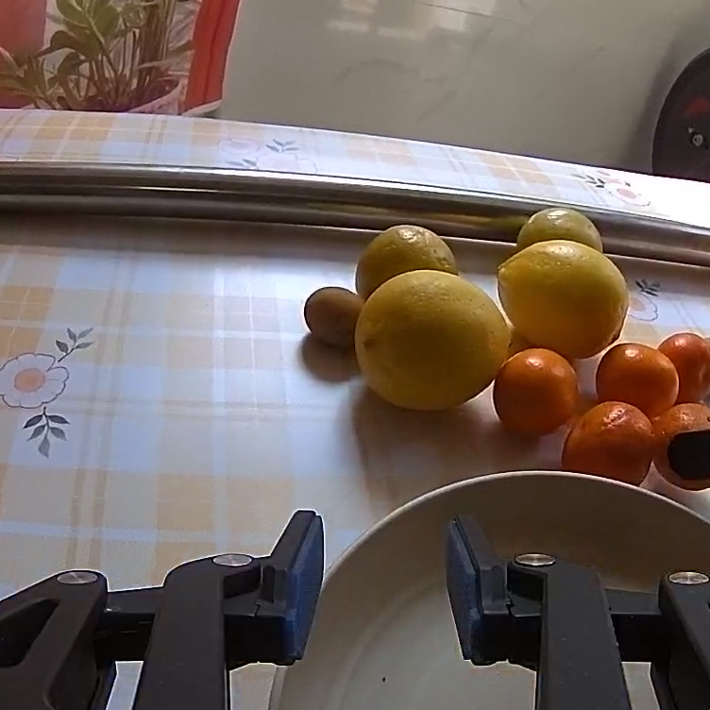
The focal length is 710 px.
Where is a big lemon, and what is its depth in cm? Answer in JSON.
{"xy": [432, 339], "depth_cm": 26.3}
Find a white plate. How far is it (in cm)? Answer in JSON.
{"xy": [380, 658], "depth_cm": 20.1}
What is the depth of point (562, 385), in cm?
27.9
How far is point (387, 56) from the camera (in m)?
1.389
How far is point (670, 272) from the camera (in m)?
0.438
